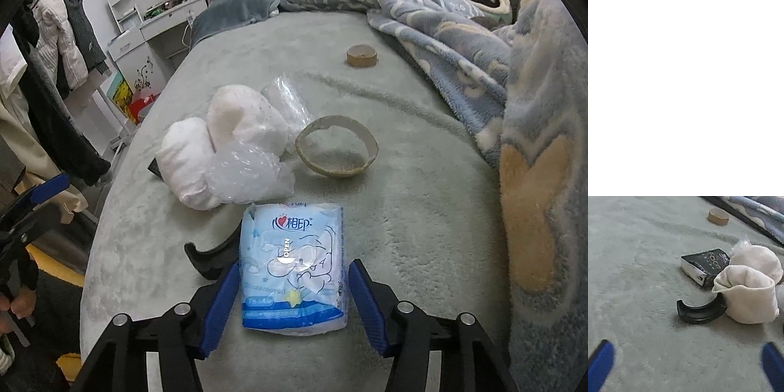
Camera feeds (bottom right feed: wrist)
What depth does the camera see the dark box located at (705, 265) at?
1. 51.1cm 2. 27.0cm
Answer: 2
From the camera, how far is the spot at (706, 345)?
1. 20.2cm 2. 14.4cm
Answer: 1
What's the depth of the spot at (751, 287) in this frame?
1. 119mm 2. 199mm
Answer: 2
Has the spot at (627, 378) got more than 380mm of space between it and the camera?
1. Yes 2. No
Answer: 2
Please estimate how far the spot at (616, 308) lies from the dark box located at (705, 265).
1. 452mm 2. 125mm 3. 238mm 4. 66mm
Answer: 2
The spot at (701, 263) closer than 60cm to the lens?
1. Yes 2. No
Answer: 1
